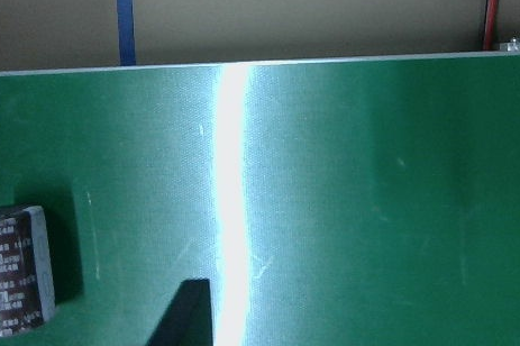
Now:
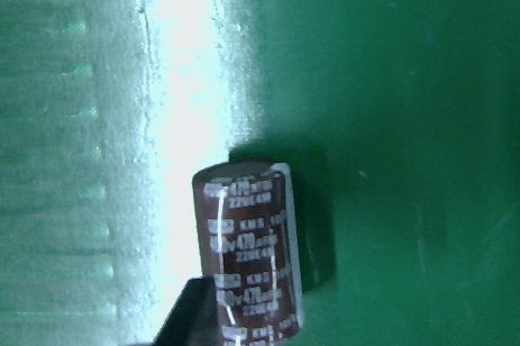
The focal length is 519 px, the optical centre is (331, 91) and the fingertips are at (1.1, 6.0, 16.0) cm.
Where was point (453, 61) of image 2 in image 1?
[436, 136]
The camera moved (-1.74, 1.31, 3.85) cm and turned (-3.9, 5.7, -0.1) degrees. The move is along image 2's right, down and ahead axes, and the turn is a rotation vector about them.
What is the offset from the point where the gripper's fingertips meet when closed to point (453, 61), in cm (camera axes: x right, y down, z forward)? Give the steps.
Match in image 1: (436, 136)
Lens distortion: small
With the camera's turn undone = (436, 136) rotated by (3.9, -5.7, 0.1) degrees = (383, 100)
Disparity in x = 383 - 453 = -70 px
Pixels from centre = 383 - 331 = 52 px
Depth = (focal length · move right - pixels from centre · move ahead) / disparity = (519 · (-1.74) - 52 · 3.85) / (-70) = (-903.06 - 200.2) / (-70) = -1103.26 / (-70) = 15.8 cm
Right of the camera = (x - centre x) · depth / focal length = (453 - 331) · 15.8 / 519 = 3.7 cm
Down from the camera = (y - centre y) · depth / focal length = (61 - 91) · 15.8 / 519 = -0.9 cm
Offset = (right, down, depth) - fingertips = (3.7, -0.9, 15.8) - (1.1, 6.0, 16.0) = (2.6, -6.9, -0.2) cm
Would closing now pinch that exact spot? no
